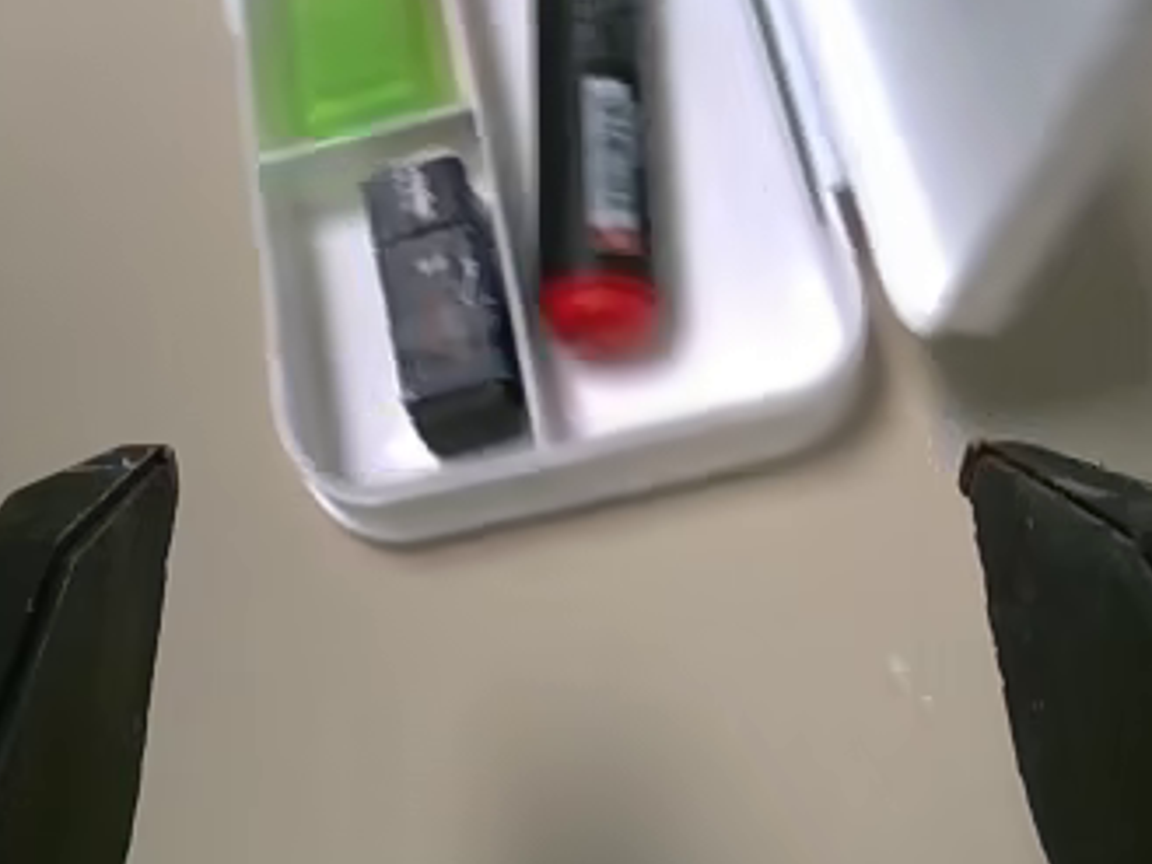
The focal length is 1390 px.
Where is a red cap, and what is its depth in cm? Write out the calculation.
Pixel: (604, 313)
Edge pixels: (544, 316), (656, 316)
Apparent span = 656 − 544 = 112 px
Real span ≈ 1.6 cm
Depth = focal length × real span ÷ apparent span = 1390 × 1.6 ÷ 112 = 19.9 cm
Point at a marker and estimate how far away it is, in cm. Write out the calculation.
Pixel: (597, 215)
Edge pixels: (539, 27), (640, 25)
Apparent span = √((640 − 539)² + (27 − 25)²) = 101 px
Real span ≈ 1.6 cm
Depth = focal length × real span ÷ apparent span = 1390 × 1.6 ÷ 101 = 22.0 cm
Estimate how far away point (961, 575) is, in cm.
18.7
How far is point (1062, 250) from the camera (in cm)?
20.3
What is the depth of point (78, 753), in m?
0.101
